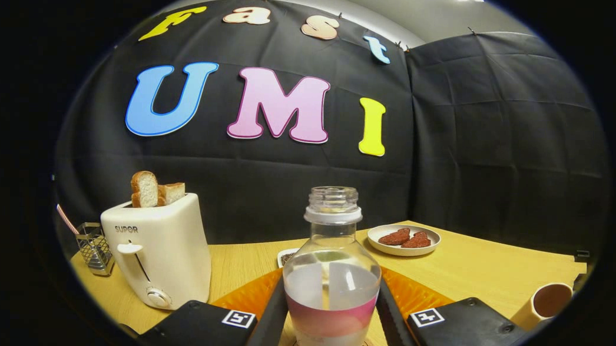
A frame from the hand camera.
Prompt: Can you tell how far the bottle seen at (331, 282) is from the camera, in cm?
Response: 8.4 cm

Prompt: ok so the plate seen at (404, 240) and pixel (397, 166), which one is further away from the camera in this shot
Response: Pixel (397, 166)

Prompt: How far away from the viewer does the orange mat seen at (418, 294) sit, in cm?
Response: 7.8 cm

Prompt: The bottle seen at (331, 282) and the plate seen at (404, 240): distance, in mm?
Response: 442 mm

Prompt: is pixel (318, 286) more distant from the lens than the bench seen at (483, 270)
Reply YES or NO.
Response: NO

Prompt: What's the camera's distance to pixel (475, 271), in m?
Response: 0.225 m

